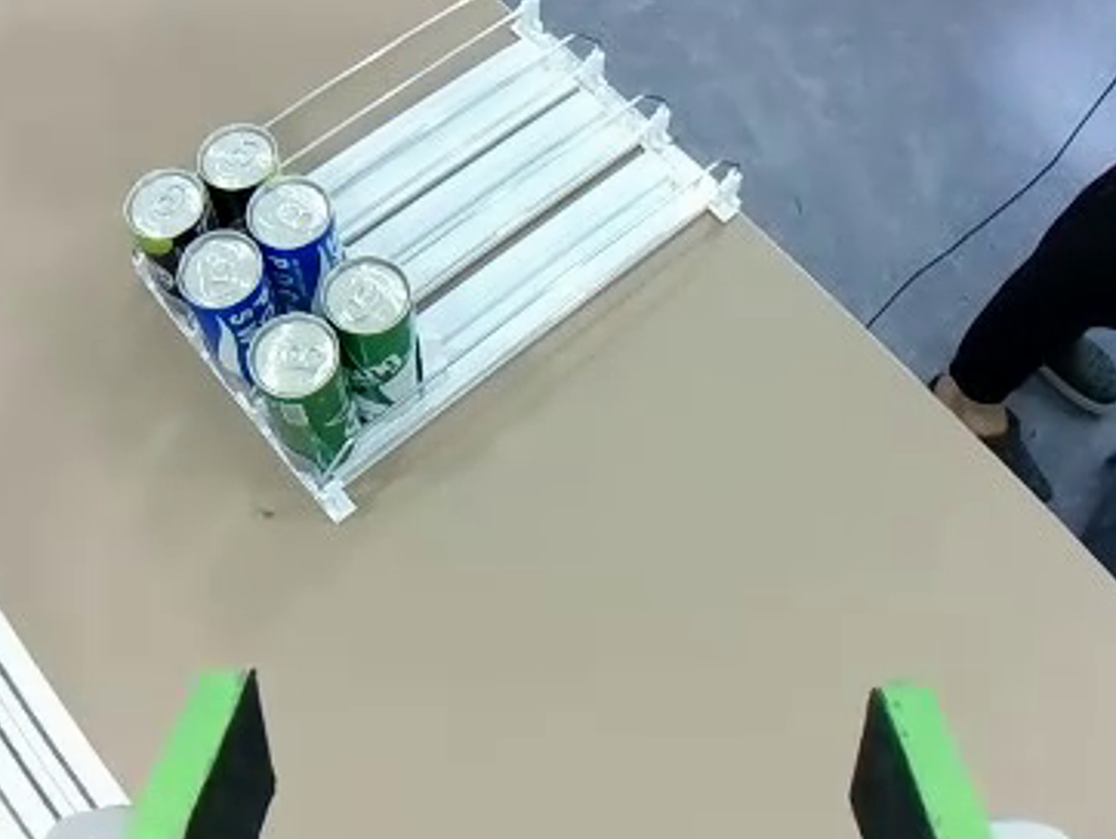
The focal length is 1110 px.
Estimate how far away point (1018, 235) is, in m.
1.894
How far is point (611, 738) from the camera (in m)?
0.668
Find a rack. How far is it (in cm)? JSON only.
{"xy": [522, 183], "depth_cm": 81.6}
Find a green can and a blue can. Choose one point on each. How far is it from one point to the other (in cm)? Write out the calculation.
Green can: pixel (294, 353), depth ~ 60.7 cm
Blue can: pixel (288, 214), depth ~ 64.0 cm
Offset in the image plane ~ 8.5 cm
Depth offset = 64.0 - 60.7 = 3.3 cm
Distance = sqrt(offset in the image plane**2 + depth offset**2) = sqrt(8.5**2 + 3.3**2) = 9.1 cm
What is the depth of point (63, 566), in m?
0.693
